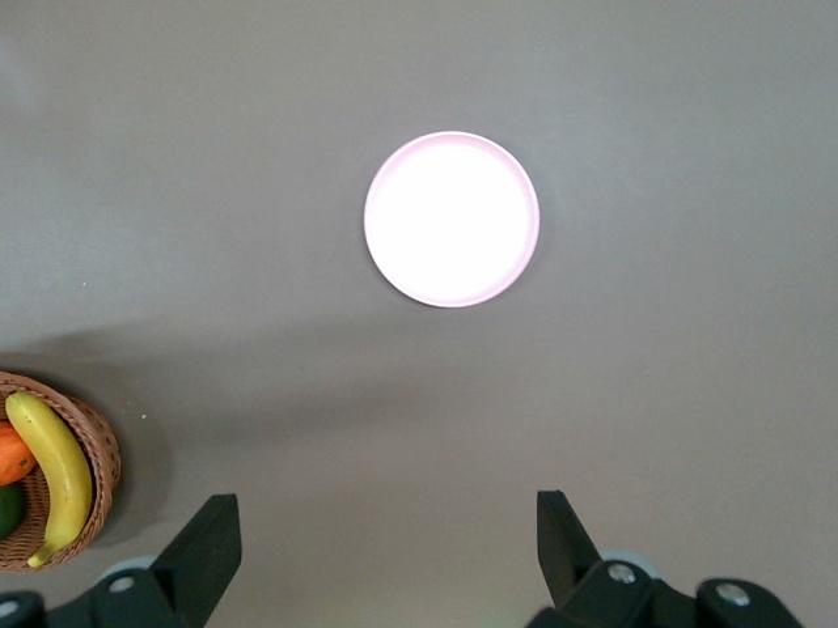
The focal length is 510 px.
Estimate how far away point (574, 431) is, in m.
0.633
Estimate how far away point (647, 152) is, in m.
0.584
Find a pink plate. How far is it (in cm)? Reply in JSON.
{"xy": [452, 203], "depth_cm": 58.9}
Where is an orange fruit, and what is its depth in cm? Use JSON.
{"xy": [18, 461], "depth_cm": 59.1}
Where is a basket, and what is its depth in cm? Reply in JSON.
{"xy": [85, 421], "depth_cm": 57.5}
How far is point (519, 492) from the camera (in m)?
0.646
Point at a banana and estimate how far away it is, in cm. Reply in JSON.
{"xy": [50, 441], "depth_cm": 58.8}
